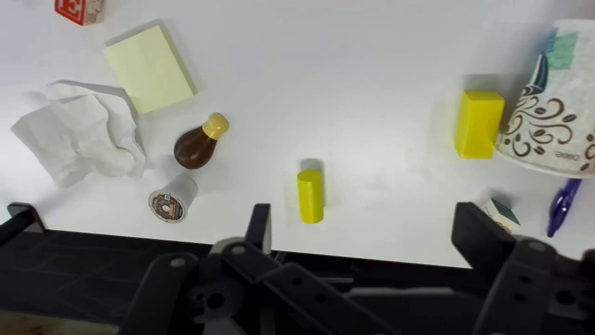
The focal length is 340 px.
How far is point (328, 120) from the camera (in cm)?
37.3
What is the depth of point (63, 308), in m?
1.875
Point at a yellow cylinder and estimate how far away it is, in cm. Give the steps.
Location: (310, 197)
Endpoints: (298, 197), (322, 196)
Apparent size = √((322 − 298)² + (197 − 196)²) = 24 px
True size ≈ 2.8 cm
Depth = focal length × true size / apparent size = 340 × 2.8 / 24 = 39.7 cm
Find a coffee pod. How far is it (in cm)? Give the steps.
Location: (179, 197)
Endpoints: (155, 214), (197, 186)
Apparent size = √((197 − 155)² + (214 − 186)²) = 50 px
True size ≈ 6.0 cm
Depth = focal length × true size / apparent size = 340 × 6.0 / 50 = 40.8 cm
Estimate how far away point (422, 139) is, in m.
0.369
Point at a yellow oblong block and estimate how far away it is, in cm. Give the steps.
Location: (477, 128)
Endpoints: (472, 158), (484, 91)
Apparent size = √((484 − 472)² + (158 − 91)²) = 68 px
True size ≈ 6.4 cm
Depth = focal length × true size / apparent size = 340 × 6.4 / 68 = 32.0 cm
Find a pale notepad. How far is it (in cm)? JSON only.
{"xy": [151, 70], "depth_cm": 36.1}
